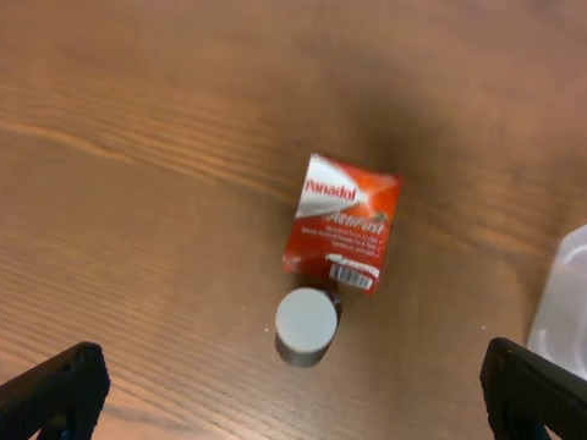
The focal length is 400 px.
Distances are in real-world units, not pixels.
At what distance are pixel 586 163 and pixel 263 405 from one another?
31.4cm

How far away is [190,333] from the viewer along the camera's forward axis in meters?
0.302

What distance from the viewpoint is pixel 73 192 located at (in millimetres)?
345

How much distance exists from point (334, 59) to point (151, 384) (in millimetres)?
316

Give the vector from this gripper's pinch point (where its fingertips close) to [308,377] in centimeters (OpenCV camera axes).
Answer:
(1.4, 8.0, 19.2)

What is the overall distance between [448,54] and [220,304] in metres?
0.295

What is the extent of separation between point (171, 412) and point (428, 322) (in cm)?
19.9

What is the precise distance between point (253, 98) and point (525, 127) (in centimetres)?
23.3

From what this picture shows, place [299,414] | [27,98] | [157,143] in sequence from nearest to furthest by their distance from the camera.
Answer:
[299,414]
[157,143]
[27,98]

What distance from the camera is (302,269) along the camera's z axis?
0.292 metres

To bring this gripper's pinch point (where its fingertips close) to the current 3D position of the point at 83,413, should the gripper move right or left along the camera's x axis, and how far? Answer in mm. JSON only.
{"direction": "left", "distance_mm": 43}

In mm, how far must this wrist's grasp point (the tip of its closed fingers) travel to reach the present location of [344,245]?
185

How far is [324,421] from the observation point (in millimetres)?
278

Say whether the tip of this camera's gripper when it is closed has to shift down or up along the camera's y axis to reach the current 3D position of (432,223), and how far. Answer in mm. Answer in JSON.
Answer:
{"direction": "up", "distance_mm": 32}

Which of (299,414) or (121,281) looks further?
(121,281)

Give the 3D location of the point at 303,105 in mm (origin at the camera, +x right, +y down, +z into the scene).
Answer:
(9, -102, 354)

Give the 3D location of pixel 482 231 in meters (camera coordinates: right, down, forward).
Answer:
(0.146, 0.009, 0.309)

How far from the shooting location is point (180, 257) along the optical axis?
320mm

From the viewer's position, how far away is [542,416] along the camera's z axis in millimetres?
75

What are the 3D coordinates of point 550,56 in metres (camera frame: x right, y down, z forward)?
(0.226, -0.144, 0.351)

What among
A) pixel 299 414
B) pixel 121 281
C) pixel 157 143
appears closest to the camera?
pixel 299 414

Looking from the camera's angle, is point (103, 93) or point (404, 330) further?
point (103, 93)

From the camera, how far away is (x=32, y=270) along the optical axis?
32.6cm

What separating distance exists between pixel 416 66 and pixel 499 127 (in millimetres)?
90

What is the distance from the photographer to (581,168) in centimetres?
31.9

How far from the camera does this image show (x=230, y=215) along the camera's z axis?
1.077 feet
